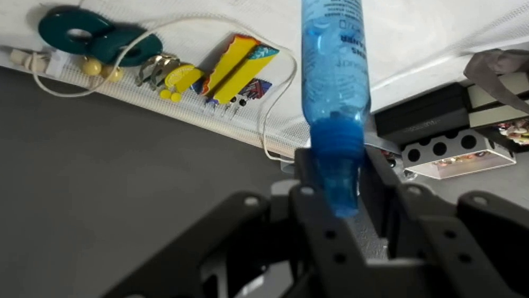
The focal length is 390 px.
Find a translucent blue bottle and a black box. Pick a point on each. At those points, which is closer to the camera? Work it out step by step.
Translucent blue bottle: pixel (337, 95), depth: about 17.1 cm
Black box: pixel (430, 115), depth: about 44.9 cm
Comparison: 17.1 < 44.9
Closer: translucent blue bottle
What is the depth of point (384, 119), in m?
0.49
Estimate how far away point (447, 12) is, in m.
0.31
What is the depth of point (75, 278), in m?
0.37
